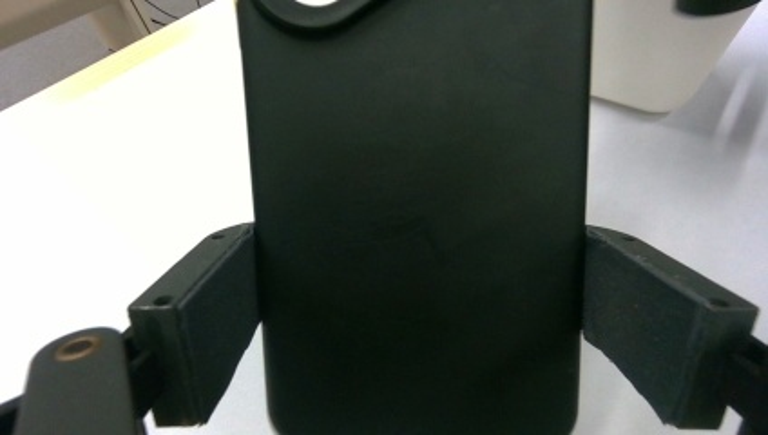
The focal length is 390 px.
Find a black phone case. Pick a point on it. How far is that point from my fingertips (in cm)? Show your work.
Where the fingertips would meet: at (417, 244), depth ≈ 11.4 cm
Black phone case: at (417, 96), depth ≈ 8.0 cm
Ahead = object depth - fingertip depth = 8.0 - 11.4 = -3.4 cm
Right of the fingertips ≈ -0.3 cm
Down from the fingertips ≈ -3.2 cm
Distance = √(ahead² + right² + down²) = √((-3.4)² + (-0.3)² + (-3.2)²) = 4.7 cm
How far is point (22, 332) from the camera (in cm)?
18.6
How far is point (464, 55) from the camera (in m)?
0.080
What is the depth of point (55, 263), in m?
0.211
